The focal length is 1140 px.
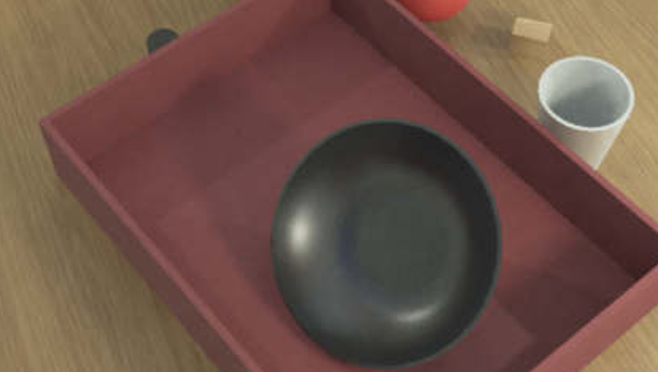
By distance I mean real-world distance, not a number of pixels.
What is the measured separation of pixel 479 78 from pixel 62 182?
0.353m

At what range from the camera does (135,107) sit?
3.107 ft

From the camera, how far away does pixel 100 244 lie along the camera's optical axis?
0.910m

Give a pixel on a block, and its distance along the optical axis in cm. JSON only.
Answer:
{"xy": [530, 37], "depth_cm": 100.0}

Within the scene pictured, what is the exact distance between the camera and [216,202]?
36.54 inches

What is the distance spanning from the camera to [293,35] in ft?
3.374

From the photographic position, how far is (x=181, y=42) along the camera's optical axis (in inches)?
36.59

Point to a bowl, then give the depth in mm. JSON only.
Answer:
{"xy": [387, 244], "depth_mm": 872}

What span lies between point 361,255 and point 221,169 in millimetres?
149

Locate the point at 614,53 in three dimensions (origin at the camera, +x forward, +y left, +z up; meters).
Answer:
(1.021, -0.256, 0.119)

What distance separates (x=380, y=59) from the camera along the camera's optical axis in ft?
3.323

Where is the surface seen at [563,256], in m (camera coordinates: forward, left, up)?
(0.901, -0.185, -0.056)

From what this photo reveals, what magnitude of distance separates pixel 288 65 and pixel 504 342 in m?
0.317

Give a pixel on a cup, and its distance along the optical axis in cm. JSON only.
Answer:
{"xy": [584, 105], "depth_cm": 93.4}

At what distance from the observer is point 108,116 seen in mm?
931

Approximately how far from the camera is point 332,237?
88.7 centimetres
